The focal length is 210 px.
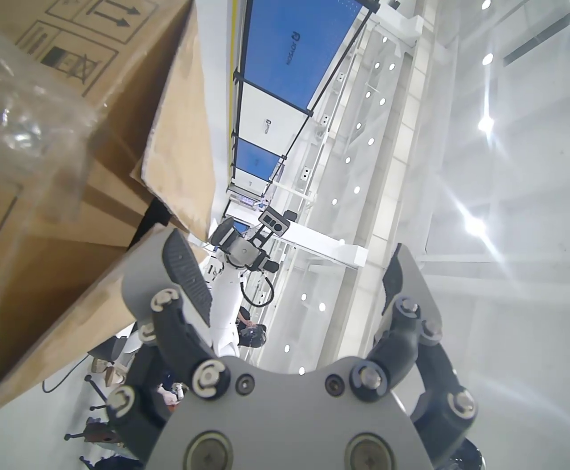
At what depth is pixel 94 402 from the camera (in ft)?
6.91

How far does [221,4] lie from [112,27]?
7.822ft

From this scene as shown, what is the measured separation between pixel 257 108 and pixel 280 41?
3.768 ft

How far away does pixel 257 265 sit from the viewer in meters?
0.42

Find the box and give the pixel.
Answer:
(88, 147)

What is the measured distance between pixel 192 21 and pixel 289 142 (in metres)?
3.94

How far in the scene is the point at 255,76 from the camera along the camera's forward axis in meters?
2.66

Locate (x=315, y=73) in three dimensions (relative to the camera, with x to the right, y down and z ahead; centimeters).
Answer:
(28.8, -185.4, 236.4)

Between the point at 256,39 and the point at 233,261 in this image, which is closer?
the point at 233,261

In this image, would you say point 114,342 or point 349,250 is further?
point 349,250

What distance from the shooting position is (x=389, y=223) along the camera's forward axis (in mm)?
8861

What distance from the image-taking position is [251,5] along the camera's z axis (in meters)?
1.88

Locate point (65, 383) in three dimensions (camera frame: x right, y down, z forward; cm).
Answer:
(-180.7, 119.0, 152.5)

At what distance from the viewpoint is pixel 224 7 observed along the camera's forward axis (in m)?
1.65

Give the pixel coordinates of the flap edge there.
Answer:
(183,160)

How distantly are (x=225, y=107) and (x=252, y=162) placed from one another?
2.01 m

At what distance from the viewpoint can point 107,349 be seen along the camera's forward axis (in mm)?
1482

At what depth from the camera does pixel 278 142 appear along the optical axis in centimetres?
387.2

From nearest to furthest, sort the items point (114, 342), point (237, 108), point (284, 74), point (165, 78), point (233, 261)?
point (165, 78), point (233, 261), point (114, 342), point (284, 74), point (237, 108)
